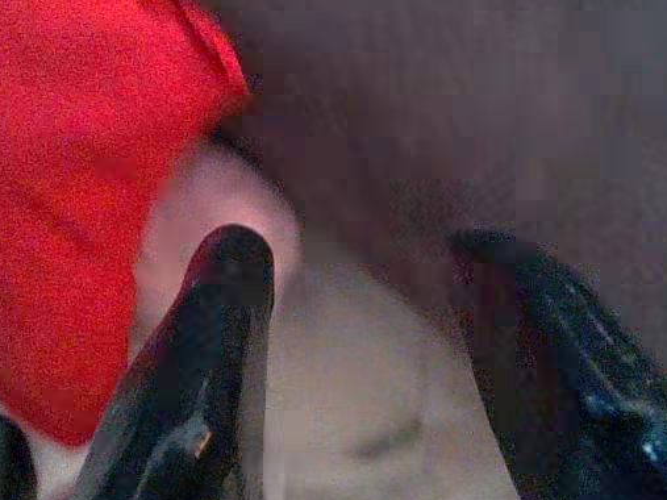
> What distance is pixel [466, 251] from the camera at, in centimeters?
It's roughly 9.2 cm from the lens.
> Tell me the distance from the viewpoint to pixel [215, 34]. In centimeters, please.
Approximately 23.6 cm.
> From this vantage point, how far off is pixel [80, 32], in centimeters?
Its depth is about 23.5 cm.
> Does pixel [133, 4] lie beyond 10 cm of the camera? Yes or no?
Yes
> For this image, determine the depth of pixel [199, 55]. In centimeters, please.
Roughly 24.2 cm.
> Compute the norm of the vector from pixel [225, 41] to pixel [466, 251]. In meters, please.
Roughly 0.191 m.
